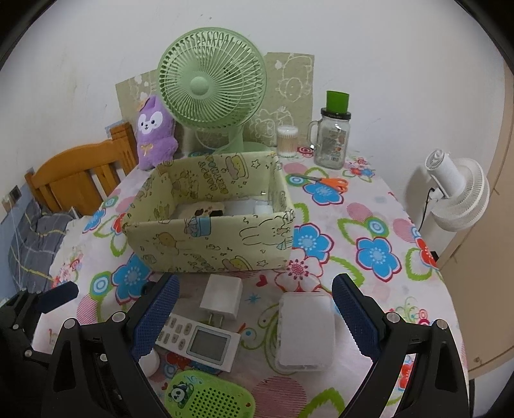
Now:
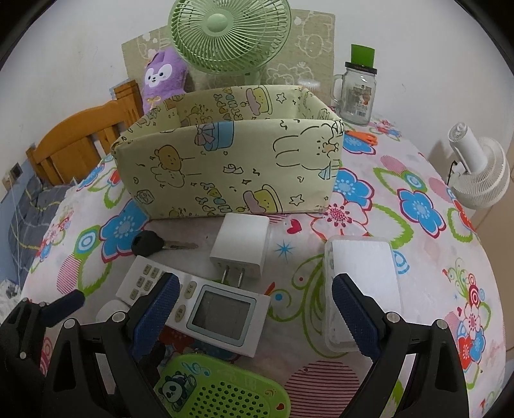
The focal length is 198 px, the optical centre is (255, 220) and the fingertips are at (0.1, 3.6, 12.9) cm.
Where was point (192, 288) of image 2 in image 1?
[189, 328]
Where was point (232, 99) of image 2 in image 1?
[214, 166]
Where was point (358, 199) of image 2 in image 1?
[318, 253]
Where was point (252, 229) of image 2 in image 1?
[228, 288]
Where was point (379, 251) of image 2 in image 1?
[320, 305]
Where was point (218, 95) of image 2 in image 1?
[202, 162]
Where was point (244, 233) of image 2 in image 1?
[223, 291]
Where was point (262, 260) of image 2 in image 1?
[236, 308]
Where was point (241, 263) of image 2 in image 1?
[221, 312]
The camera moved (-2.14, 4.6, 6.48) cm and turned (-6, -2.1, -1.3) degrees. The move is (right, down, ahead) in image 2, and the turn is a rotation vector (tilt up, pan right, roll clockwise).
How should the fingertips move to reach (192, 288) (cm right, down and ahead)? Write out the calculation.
In image 1: (189, 328)
Lens distortion: too large to triangulate
Estimated depth ≈ 13.2 cm
Right of the camera ≈ -4.6 cm
Down from the camera ≈ 5.0 cm
From the fingertips = (right, down, depth) - fingertips = (-4.6, 5.0, 13.2) - (0.1, 3.6, 12.9) = (-4.7, 1.4, 0.3) cm
Between the fingers? maybe
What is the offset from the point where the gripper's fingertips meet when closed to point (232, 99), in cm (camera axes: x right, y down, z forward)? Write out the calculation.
In image 1: (214, 166)
Lens distortion: too large to triangulate
Estimated depth ≈ 23.6 cm
Right of the camera ≈ -3.2 cm
Down from the camera ≈ -16.7 cm
From the fingertips = (right, down, depth) - fingertips = (-3.2, -16.7, 23.6) - (0.1, 3.6, 12.9) = (-3.3, -20.3, 10.7) cm
Between the fingers? no
